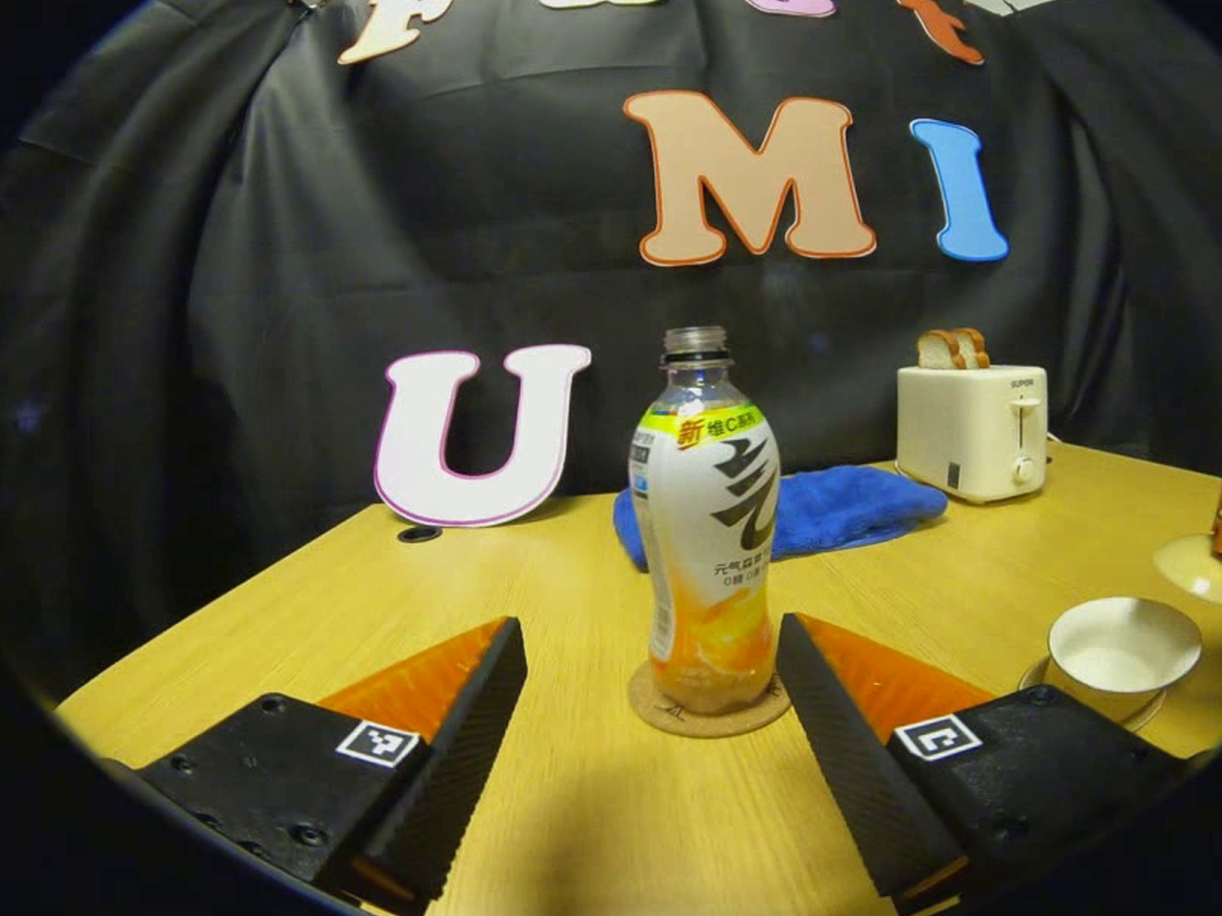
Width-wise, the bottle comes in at 54 millimeters.
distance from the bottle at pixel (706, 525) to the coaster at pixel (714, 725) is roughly 124 millimeters
